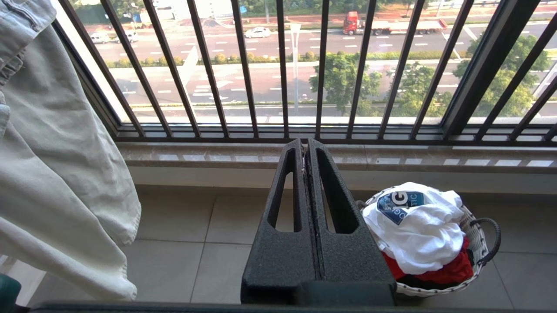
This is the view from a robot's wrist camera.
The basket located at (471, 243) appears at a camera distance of 35.3 inches.
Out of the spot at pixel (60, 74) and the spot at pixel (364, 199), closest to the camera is the spot at pixel (60, 74).
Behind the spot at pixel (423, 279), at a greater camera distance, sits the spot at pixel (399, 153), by 14.2 inches.
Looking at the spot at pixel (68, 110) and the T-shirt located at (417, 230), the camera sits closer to the spot at pixel (68, 110).
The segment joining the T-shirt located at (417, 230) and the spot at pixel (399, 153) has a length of 17.7 inches.
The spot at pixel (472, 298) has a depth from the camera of 42.9 inches.
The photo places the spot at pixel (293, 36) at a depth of 35.2 inches.
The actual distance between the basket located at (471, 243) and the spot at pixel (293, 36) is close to 34.1 inches.
